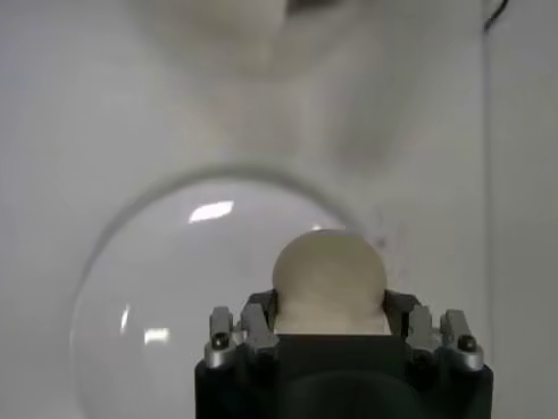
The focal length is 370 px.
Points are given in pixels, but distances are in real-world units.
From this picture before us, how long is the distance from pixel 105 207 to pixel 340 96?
0.30 metres

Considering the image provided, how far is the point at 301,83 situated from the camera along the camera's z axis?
45.1 cm

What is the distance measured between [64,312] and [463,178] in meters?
0.49

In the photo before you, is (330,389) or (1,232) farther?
(1,232)

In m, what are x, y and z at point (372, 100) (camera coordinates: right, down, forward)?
(0.118, -0.137, 0.460)

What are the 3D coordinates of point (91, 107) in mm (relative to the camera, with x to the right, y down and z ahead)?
(-202, -111, 423)

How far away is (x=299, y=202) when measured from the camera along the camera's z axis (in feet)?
1.43

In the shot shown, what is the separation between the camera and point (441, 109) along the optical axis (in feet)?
1.54

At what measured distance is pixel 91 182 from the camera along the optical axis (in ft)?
1.36

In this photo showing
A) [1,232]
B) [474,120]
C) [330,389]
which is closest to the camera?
[330,389]

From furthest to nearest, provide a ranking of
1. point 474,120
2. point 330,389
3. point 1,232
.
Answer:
point 474,120, point 1,232, point 330,389

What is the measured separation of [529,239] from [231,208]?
1.112ft

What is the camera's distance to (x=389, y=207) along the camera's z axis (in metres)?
0.45

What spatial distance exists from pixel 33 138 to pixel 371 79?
0.39 metres

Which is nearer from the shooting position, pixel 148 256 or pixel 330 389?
pixel 330 389

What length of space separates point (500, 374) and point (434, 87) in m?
0.37

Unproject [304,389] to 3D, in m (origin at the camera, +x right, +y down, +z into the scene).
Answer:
(0.009, 0.061, 0.126)

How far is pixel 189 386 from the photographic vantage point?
0.41 metres

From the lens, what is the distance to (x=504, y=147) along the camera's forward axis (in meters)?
0.45

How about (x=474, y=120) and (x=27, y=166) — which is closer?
(x=27, y=166)

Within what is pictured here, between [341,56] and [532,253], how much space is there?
32.4 cm

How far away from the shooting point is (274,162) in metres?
0.44

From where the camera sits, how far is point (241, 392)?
12.8 cm
